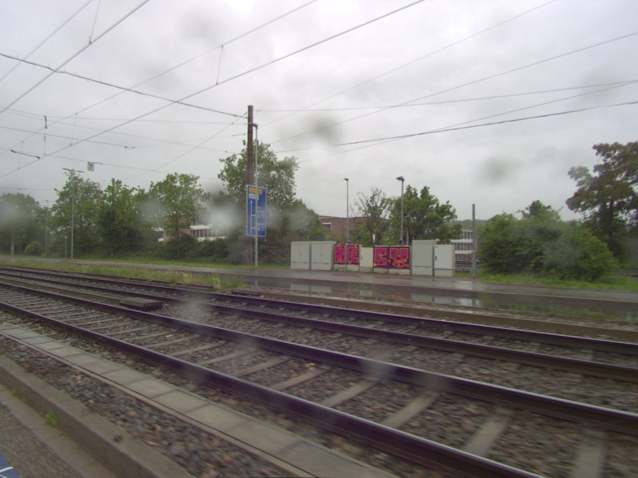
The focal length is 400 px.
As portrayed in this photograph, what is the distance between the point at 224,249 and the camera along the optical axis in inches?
1830

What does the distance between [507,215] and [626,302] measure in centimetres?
976

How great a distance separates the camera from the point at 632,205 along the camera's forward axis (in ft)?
95.9

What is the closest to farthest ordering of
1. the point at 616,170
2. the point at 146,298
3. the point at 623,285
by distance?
1. the point at 146,298
2. the point at 623,285
3. the point at 616,170

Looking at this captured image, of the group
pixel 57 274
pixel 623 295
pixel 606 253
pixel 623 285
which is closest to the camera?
pixel 623 295

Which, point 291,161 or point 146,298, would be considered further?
point 291,161

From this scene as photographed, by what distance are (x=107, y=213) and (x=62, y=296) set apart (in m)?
51.2

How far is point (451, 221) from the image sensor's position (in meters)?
36.7

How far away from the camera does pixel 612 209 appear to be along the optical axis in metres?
31.3

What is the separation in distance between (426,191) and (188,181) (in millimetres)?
28243

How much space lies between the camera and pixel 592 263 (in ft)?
53.7

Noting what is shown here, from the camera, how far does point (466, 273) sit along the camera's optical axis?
19.1 meters

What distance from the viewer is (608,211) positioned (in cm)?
3126

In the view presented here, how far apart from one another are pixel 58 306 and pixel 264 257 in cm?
3342

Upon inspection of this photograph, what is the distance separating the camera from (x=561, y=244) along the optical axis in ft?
54.7

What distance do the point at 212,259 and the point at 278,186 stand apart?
11467 millimetres

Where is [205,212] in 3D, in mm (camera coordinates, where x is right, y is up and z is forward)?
(-14895, 3307, 51017)

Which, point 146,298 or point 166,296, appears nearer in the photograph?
point 146,298

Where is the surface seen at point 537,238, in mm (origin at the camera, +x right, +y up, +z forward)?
(9089, 14, 17468)

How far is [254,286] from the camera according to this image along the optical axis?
13729 millimetres

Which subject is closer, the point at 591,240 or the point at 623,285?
the point at 623,285

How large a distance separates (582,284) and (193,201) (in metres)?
43.5

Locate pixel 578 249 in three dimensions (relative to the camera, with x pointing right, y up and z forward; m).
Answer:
(10.40, -0.42, 16.94)
